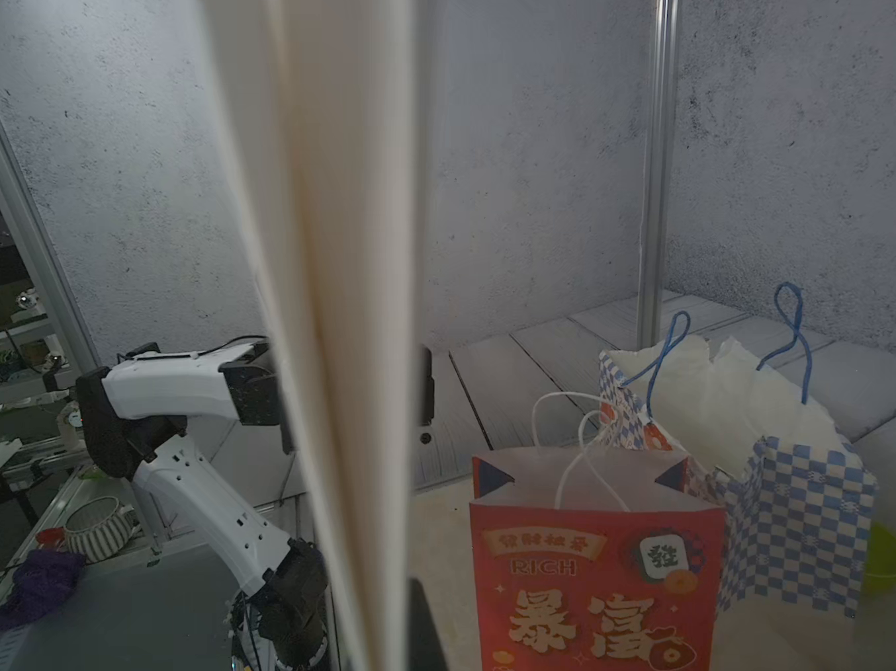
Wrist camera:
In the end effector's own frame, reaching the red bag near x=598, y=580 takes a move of 0.174 m right, 0.267 m down and 0.201 m forward.
